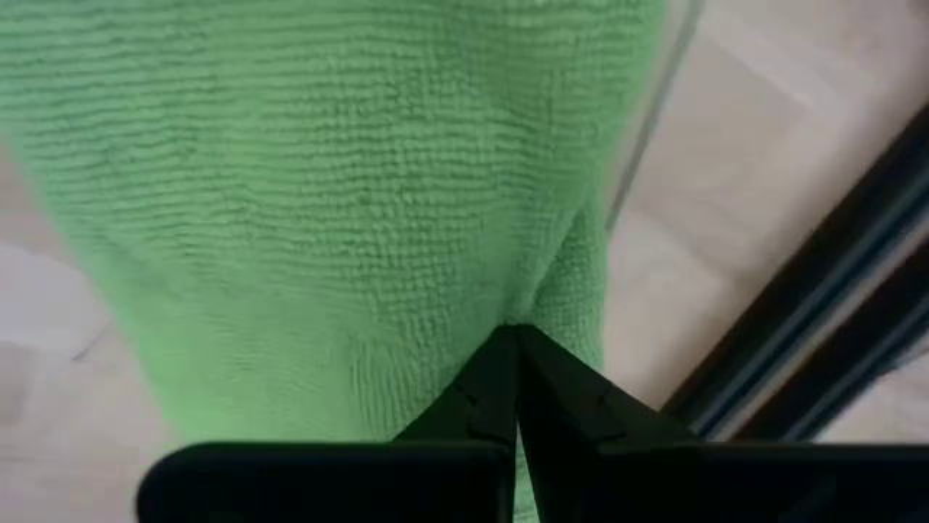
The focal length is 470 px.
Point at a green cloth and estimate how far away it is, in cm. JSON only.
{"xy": [317, 164], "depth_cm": 14.2}
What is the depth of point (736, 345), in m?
0.238
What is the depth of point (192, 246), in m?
0.156
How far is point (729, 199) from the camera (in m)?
0.205
